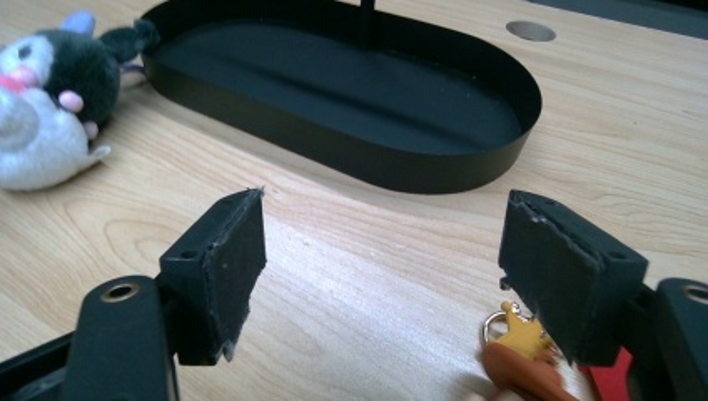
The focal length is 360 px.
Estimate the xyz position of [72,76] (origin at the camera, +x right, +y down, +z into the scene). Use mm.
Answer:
(-150, -66, 193)

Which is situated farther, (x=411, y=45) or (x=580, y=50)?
(x=580, y=50)

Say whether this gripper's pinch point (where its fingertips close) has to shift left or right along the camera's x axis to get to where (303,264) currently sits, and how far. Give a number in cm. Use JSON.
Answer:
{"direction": "left", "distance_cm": 3.2}

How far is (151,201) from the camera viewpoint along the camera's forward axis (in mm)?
192

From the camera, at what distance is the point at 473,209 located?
0.199m

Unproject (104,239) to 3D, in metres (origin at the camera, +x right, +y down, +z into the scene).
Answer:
(-0.120, 0.019, 0.174)

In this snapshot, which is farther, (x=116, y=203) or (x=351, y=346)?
(x=116, y=203)

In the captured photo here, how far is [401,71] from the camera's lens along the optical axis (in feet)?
0.957

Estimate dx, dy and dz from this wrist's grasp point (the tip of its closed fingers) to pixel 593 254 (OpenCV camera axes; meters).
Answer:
(0.037, 0.004, -0.044)

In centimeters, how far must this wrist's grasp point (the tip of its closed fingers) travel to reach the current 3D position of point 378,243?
7.1

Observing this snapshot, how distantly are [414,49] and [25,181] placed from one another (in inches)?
10.63

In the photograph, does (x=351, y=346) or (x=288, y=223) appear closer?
(x=351, y=346)

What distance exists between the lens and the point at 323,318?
0.504 ft

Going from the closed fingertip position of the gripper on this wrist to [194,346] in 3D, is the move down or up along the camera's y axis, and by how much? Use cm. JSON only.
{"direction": "down", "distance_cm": 2.2}

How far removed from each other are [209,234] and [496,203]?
170 millimetres

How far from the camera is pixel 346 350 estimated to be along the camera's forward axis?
0.145 meters

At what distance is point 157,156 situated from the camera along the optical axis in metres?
0.215

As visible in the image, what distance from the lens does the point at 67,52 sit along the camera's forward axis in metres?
0.192

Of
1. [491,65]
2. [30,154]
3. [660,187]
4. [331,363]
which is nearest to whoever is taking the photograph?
[331,363]

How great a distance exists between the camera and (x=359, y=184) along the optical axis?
208mm

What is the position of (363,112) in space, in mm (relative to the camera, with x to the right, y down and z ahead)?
(7, -60, 251)

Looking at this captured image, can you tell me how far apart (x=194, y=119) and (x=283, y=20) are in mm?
156

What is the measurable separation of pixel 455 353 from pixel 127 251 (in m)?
0.154

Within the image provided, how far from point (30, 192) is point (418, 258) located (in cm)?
20.5

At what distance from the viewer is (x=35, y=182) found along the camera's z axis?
17.9cm

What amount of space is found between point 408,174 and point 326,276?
70mm

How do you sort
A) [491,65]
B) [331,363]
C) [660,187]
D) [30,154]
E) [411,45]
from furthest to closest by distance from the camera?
[411,45] → [491,65] → [660,187] → [30,154] → [331,363]
